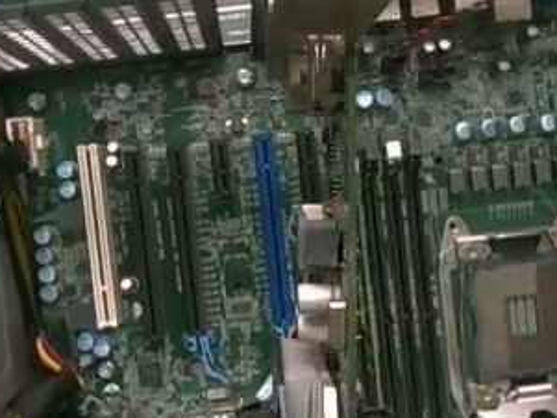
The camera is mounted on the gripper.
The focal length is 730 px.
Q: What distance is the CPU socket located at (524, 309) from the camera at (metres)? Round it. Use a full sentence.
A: The camera is separated from the CPU socket located at (524, 309) by 0.35 metres.
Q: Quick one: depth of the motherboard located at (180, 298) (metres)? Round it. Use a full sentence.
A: From where the picture was taken, the motherboard located at (180, 298) is about 0.35 metres away.
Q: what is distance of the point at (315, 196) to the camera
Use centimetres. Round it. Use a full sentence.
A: The range from the camera to the point at (315, 196) is 35 centimetres.
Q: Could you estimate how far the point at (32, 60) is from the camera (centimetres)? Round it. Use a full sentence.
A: The estimated depth of the point at (32, 60) from the camera is 32 centimetres.
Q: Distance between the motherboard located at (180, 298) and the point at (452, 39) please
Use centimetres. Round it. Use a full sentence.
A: A straight line from the motherboard located at (180, 298) to the point at (452, 39) would be 18 centimetres long.
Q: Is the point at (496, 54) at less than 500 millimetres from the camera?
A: yes
